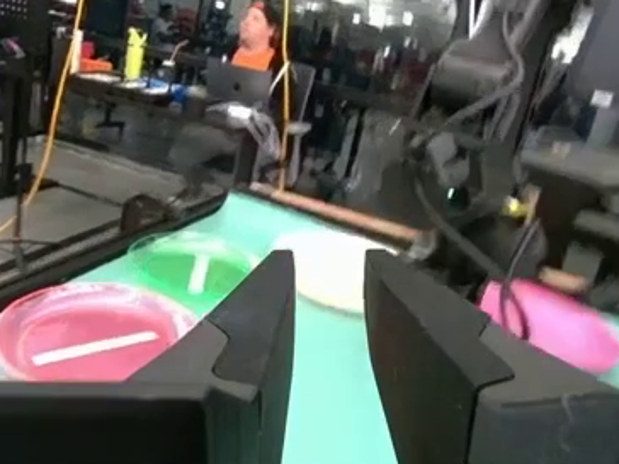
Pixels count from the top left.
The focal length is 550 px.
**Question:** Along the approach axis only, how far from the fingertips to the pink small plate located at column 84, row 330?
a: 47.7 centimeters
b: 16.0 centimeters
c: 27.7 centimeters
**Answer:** c

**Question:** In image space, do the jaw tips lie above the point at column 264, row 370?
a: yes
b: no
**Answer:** a

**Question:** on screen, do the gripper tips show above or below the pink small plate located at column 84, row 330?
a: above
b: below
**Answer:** a

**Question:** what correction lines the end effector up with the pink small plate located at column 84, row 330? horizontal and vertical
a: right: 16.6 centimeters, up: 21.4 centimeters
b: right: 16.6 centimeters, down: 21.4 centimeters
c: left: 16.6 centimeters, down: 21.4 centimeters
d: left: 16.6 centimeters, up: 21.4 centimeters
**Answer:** c

